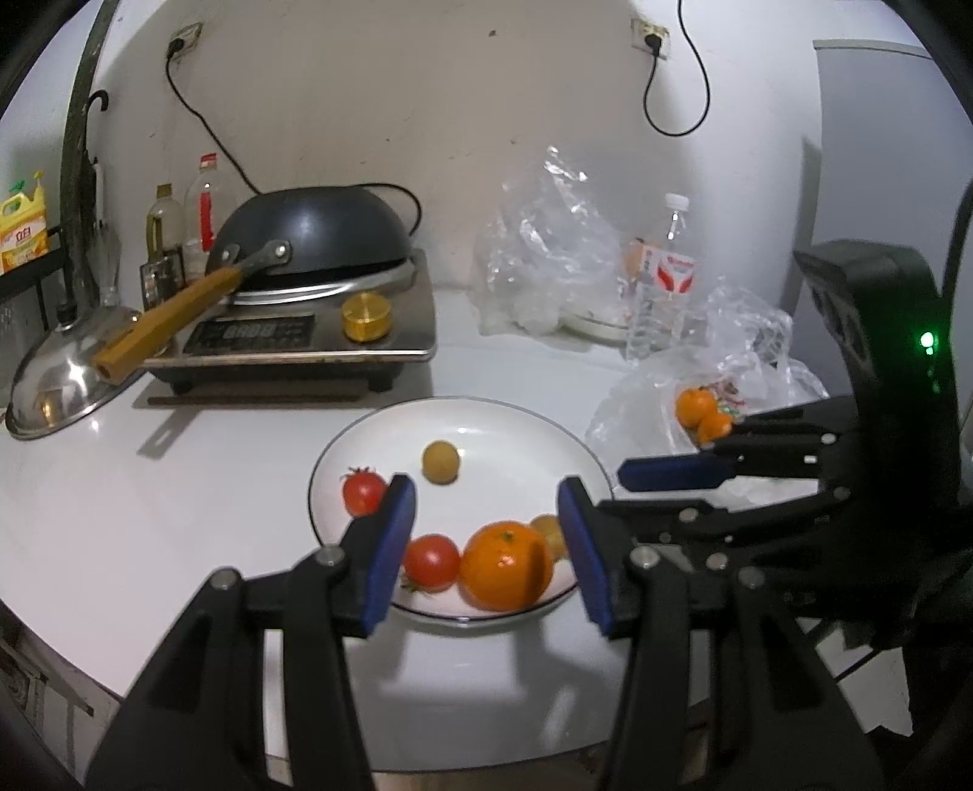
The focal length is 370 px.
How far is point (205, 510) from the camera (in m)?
0.191
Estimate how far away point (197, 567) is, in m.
0.153
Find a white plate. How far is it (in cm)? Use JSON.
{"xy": [515, 454], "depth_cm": 26.4}
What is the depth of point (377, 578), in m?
0.076
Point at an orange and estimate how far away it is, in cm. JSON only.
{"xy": [508, 564], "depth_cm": 14.5}
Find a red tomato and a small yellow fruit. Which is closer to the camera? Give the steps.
Red tomato: pixel (430, 564), depth: about 15.9 cm
Small yellow fruit: pixel (441, 460), depth: about 22.8 cm
Comparison: 15.9 < 22.8
Closer to the camera: red tomato
